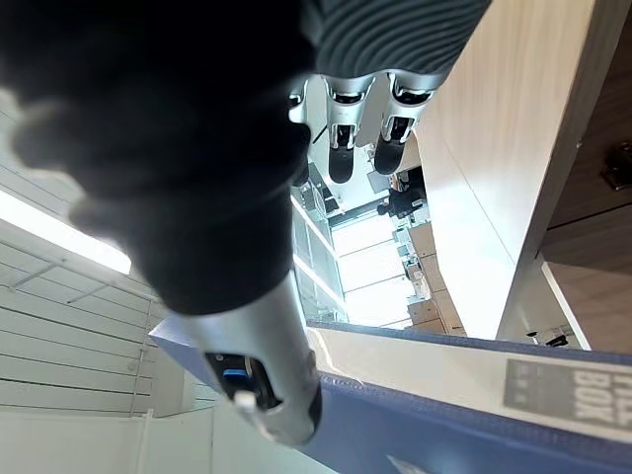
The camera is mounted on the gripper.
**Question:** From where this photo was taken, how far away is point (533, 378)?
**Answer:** 96 mm

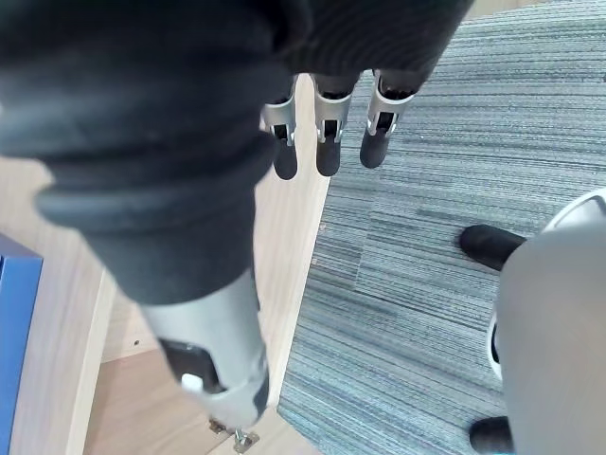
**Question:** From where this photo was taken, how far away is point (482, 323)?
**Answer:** 523 mm

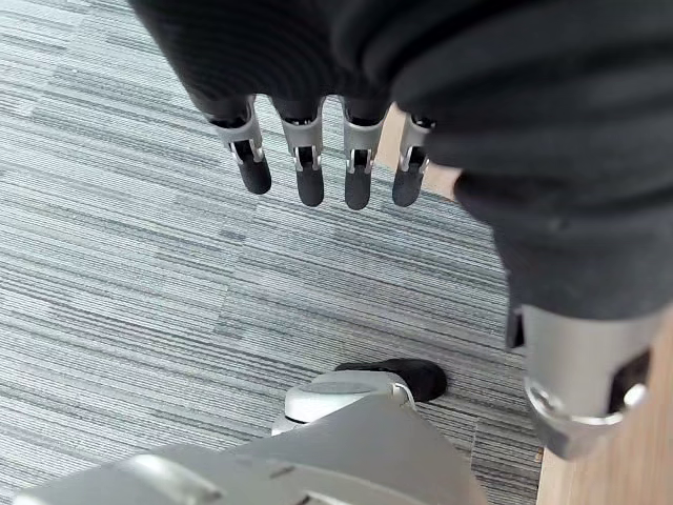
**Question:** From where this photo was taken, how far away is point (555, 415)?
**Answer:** 57 mm

